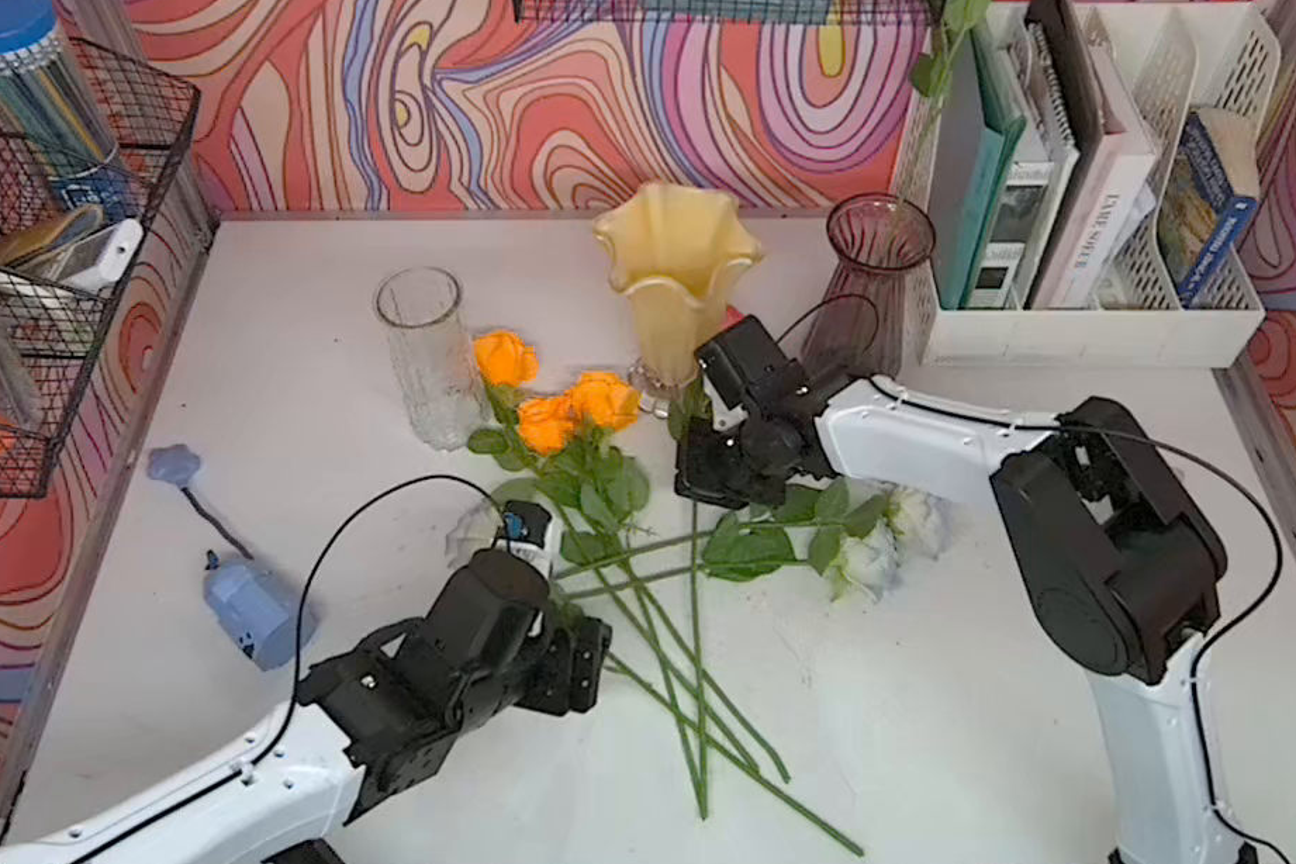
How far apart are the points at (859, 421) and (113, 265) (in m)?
0.529
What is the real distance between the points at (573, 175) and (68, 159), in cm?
57.6
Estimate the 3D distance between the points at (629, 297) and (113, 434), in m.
0.592
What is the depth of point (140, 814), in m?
0.490
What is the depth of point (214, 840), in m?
0.499
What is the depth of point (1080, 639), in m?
0.566
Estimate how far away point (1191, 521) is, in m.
0.570
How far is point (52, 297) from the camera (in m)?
0.722
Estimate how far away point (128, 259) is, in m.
0.735
